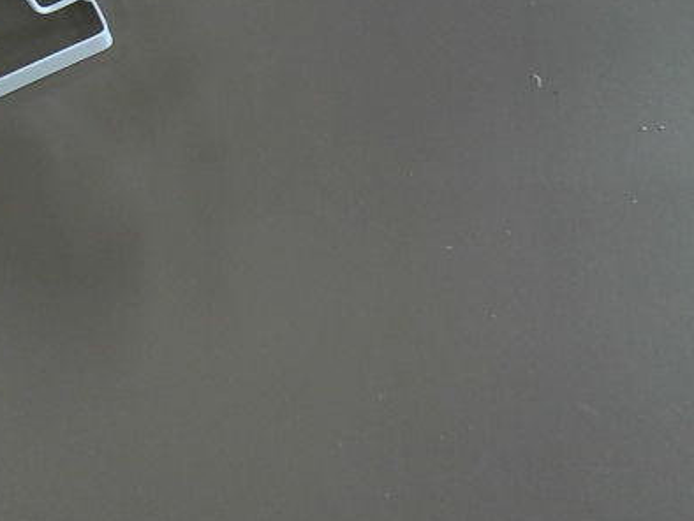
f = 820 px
- the point at (60,94) / the point at (379,451) distance (millimeters): 239
- the point at (356,252) z-depth (millimeters): 406
- camera range to the point at (125,74) (millimeters): 418
- camera range to the point at (448,291) (millimeters): 406
- the point at (60,94) depth (millimeters): 413
- the point at (451,14) range from camera (millimeters): 443
- the point at (379,451) distance to camera (millimeters): 385
- the point at (395,403) depth (millimeters): 390
